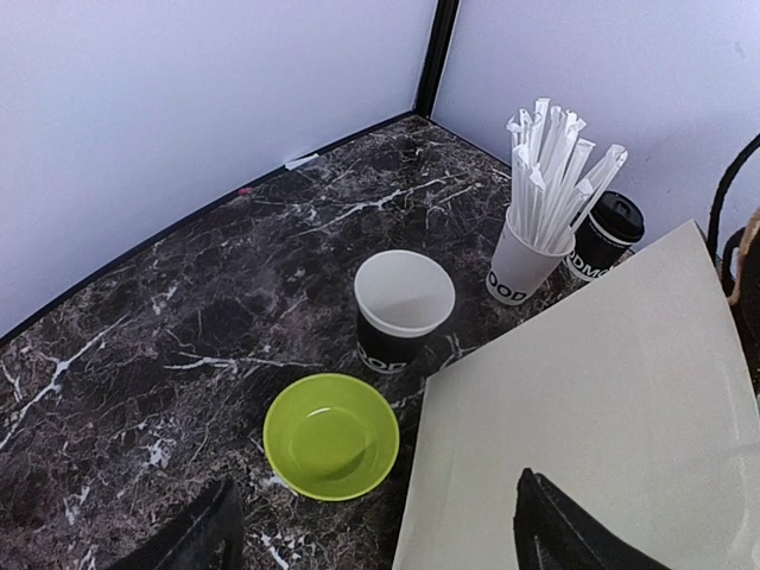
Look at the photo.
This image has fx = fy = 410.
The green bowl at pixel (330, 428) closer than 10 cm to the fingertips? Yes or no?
no

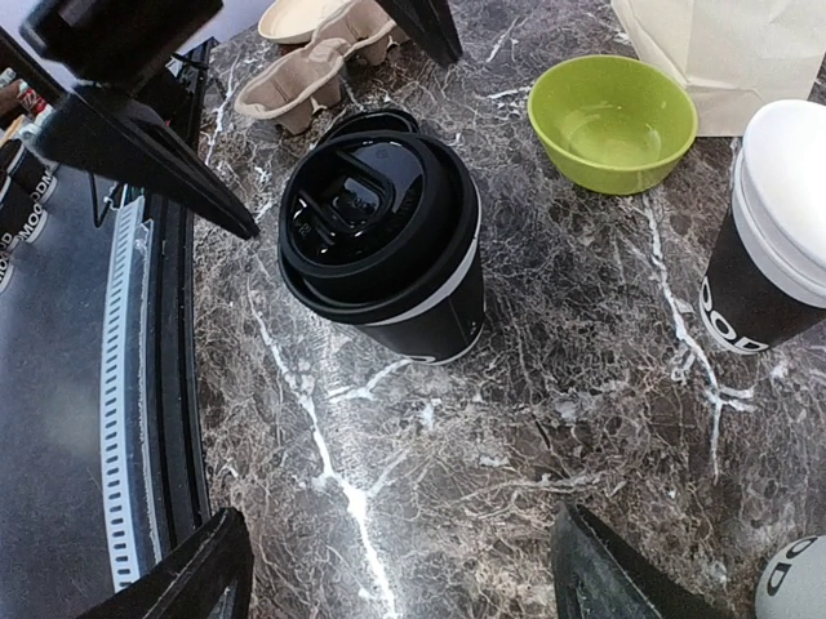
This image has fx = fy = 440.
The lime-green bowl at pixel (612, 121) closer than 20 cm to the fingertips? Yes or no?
no

